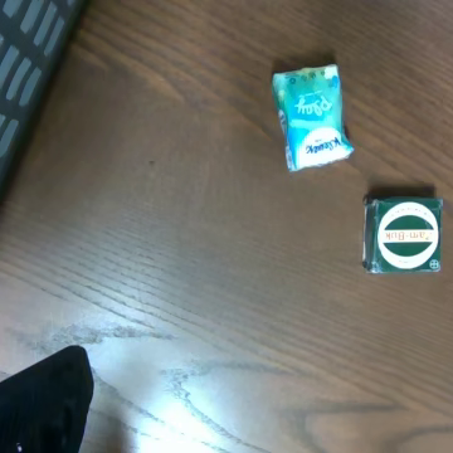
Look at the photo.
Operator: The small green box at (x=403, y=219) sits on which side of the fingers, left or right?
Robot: Right
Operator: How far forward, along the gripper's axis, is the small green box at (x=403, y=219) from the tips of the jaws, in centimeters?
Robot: Approximately 24.0 cm
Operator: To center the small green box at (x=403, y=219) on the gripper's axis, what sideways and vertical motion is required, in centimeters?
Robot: Right: 10.0 cm, down: 7.3 cm
